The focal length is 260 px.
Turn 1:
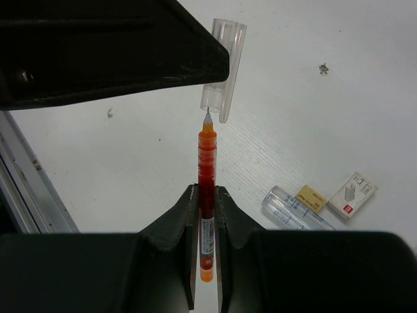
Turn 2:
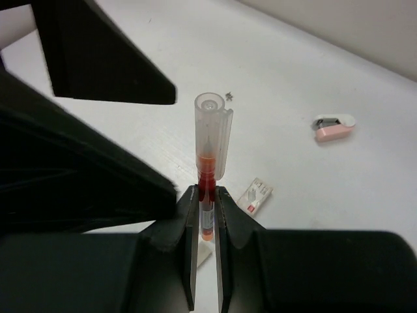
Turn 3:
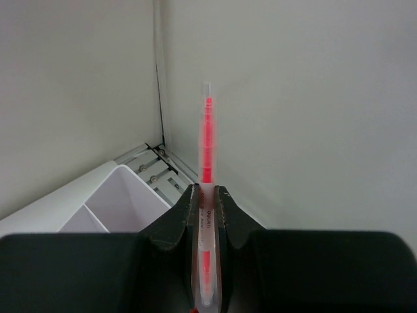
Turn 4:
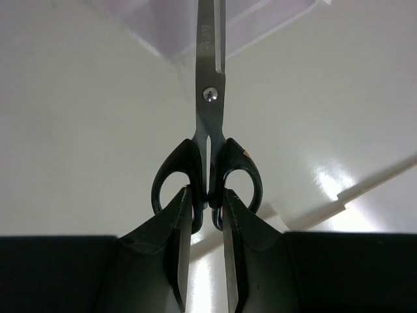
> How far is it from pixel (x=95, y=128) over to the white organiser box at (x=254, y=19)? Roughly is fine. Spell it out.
twenty-five centimetres
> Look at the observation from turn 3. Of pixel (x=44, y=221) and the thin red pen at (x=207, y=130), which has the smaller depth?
the thin red pen at (x=207, y=130)
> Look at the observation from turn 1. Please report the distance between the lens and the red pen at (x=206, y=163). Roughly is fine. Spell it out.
thirteen centimetres
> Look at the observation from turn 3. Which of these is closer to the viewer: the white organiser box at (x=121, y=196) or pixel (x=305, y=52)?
pixel (x=305, y=52)
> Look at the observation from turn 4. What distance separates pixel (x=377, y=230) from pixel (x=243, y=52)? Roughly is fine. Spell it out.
thirty-nine centimetres
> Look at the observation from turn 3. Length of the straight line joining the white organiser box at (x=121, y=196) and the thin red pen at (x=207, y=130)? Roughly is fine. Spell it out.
eighteen centimetres
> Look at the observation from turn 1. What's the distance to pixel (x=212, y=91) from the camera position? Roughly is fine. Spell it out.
thirteen centimetres
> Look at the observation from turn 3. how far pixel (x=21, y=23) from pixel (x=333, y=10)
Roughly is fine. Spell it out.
twenty-seven centimetres
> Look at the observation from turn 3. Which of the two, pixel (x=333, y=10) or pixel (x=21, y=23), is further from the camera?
pixel (x=21, y=23)
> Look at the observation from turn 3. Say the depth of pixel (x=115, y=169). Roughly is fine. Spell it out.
twenty-five centimetres
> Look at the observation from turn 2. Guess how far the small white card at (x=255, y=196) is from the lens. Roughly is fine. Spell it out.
thirty-seven centimetres
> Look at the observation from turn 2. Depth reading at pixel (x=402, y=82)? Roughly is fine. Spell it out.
forty-nine centimetres
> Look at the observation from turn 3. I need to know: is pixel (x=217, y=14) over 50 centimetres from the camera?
no
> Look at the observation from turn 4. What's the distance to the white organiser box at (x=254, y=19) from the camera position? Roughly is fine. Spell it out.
twenty-nine centimetres
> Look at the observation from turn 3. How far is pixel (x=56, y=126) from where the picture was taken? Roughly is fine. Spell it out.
thirty-two centimetres
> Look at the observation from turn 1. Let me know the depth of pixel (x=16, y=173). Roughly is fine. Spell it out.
forty-two centimetres
